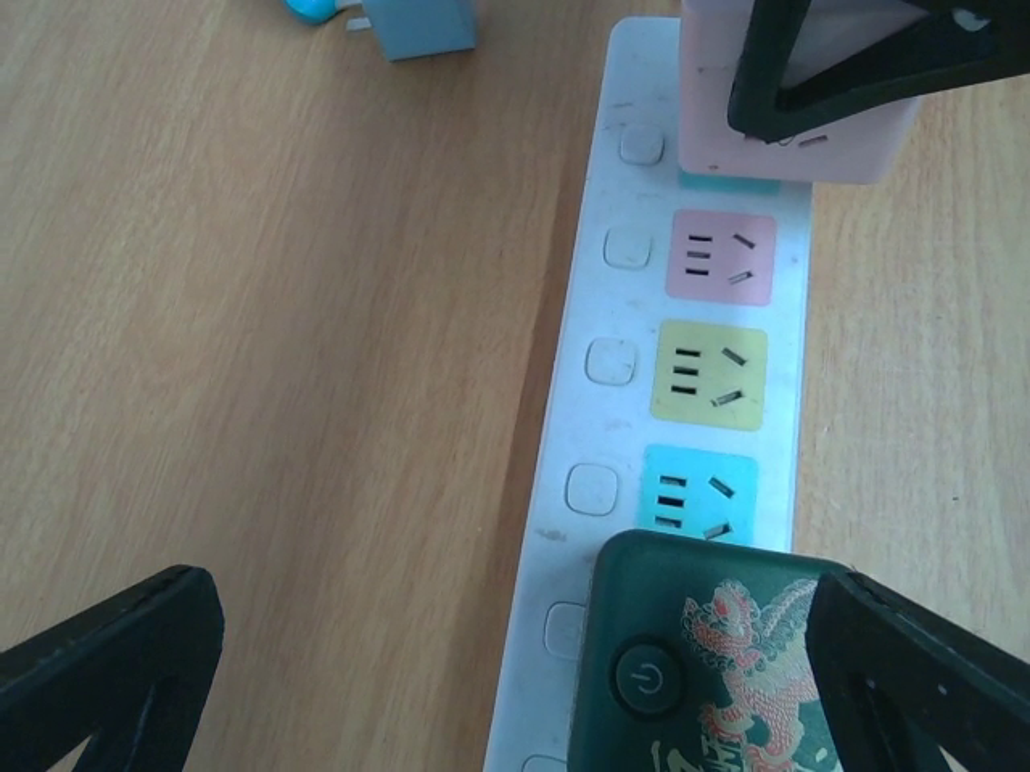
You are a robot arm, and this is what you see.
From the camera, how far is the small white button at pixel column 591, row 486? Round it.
Roughly 0.19 m.
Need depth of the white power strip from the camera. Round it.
Roughly 0.19 m.
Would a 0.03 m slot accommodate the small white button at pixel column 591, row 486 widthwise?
Yes.
